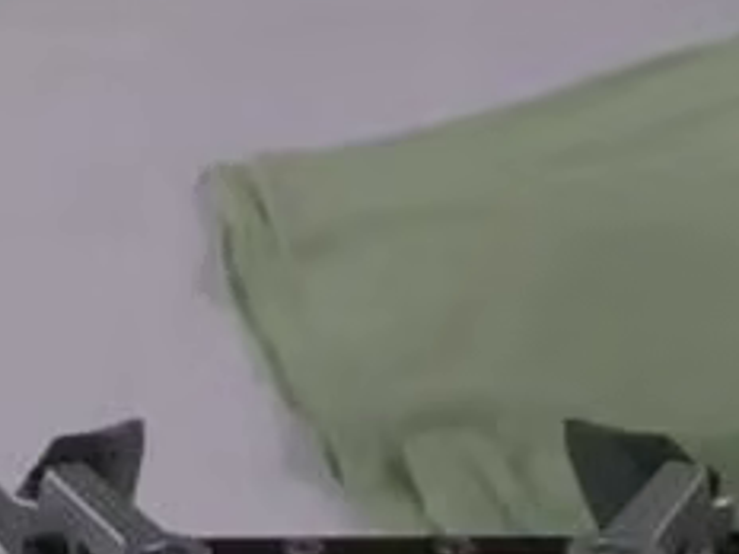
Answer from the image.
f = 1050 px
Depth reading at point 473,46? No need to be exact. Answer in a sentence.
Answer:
The distance from the camera to point 473,46 comes out to 52 cm.
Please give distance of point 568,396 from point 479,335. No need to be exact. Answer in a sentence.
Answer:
The distance separating point 568,396 and point 479,335 is roughly 4 cm.
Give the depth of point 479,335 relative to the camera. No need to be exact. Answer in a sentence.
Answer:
The camera is separated from point 479,335 by 38 cm.
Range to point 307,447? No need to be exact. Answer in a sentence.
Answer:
The depth of point 307,447 is 35 cm.
